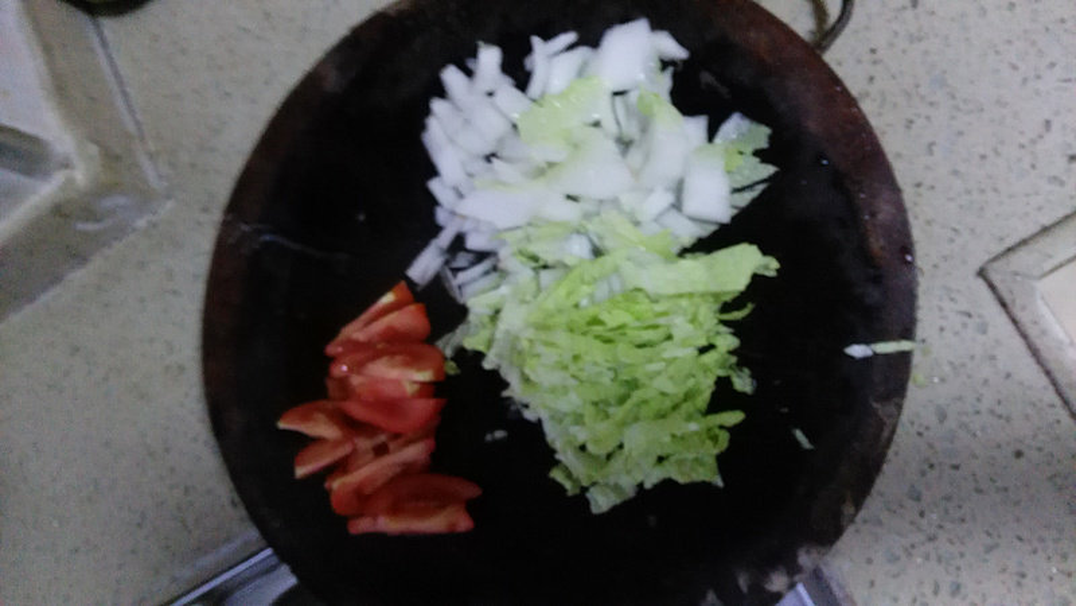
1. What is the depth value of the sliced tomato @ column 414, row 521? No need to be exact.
47 centimetres
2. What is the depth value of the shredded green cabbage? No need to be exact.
48 centimetres
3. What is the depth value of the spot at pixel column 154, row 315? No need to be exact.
57 centimetres
